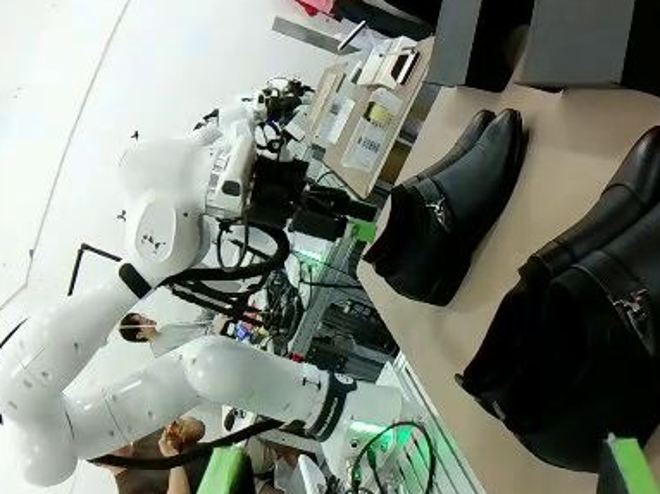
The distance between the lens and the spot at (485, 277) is 0.7 meters.
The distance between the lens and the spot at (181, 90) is 4.4 meters.
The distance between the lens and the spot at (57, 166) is 4.3 meters.
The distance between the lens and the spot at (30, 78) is 4.2 meters.
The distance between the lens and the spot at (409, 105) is 2.0 meters.
